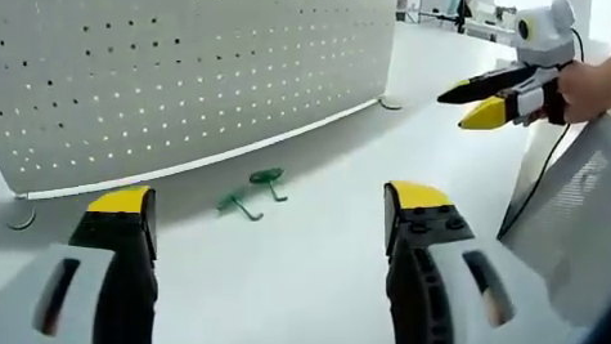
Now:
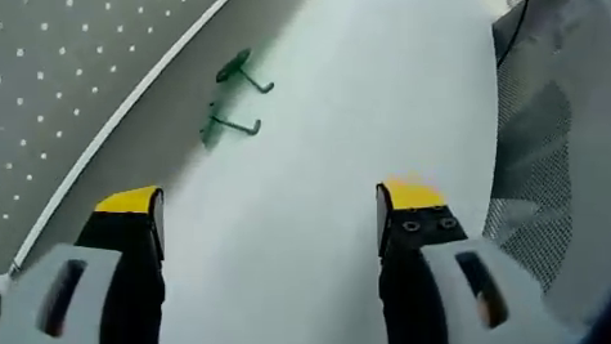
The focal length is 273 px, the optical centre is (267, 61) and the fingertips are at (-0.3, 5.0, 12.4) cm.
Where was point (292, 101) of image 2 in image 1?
[298, 212]
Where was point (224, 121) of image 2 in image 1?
[239, 204]
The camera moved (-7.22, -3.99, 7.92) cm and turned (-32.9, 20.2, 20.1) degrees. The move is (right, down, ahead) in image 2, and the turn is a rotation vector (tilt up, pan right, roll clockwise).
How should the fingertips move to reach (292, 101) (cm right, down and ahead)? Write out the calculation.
Same point in image 1: (298, 212)
Lens distortion: too large to triangulate
Depth ≈ 24.4 cm
Right of the camera = (x - centre x) * depth / focal length = (292 - 267) * 24.4 / 273 = 2.2 cm
Down from the camera = (y - centre y) * depth / focal length = (101 - 61) * 24.4 / 273 = 3.6 cm
Offset = (right, down, depth) - fingertips = (2.2, 3.6, 24.4) - (-0.3, 5.0, 12.4) = (2.5, -1.4, 12.0) cm
Between the fingers? no
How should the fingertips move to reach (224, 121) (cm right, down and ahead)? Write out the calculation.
Same point in image 1: (239, 204)
Lens distortion: too large to triangulate
Depth ≈ 22.6 cm
Right of the camera = (x - centre x) * depth / focal length = (224 - 267) * 22.6 / 273 = -3.6 cm
Down from the camera = (y - centre y) * depth / focal length = (121 - 61) * 22.6 / 273 = 5.0 cm
Offset = (right, down, depth) - fingertips = (-3.6, 5.0, 22.6) - (-0.3, 5.0, 12.4) = (-3.3, 0.0, 10.2) cm
Between the fingers? no
